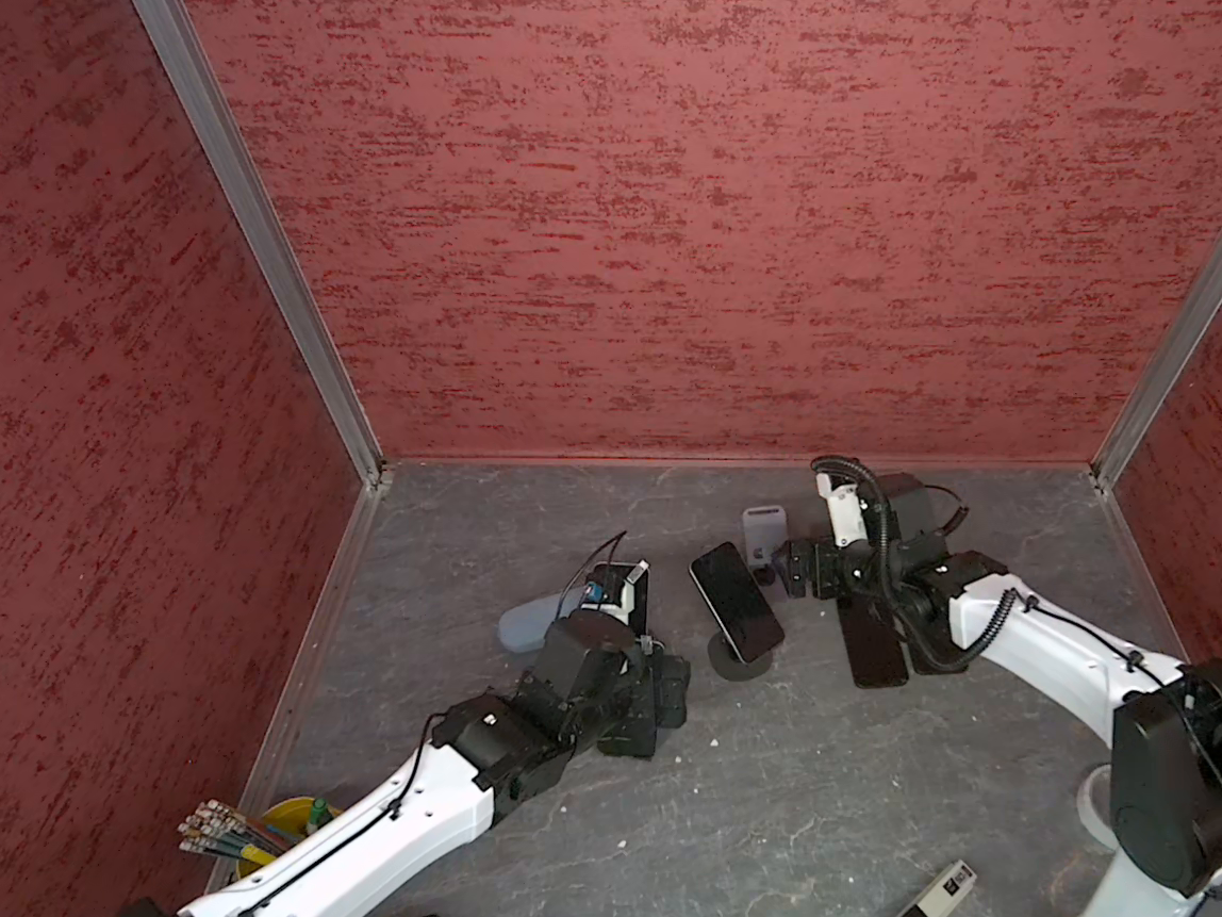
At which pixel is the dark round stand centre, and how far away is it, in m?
(727, 662), 0.971 m
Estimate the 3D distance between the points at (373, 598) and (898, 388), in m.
0.812
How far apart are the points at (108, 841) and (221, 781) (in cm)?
18.1
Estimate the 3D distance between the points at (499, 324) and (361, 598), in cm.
42.7
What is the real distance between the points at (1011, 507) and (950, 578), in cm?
58.8
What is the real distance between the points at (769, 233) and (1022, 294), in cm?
35.4
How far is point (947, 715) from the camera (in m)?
0.963
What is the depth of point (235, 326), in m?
0.915
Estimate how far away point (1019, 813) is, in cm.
89.2
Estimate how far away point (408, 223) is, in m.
0.951
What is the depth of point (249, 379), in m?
0.949
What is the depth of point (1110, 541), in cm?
117.5
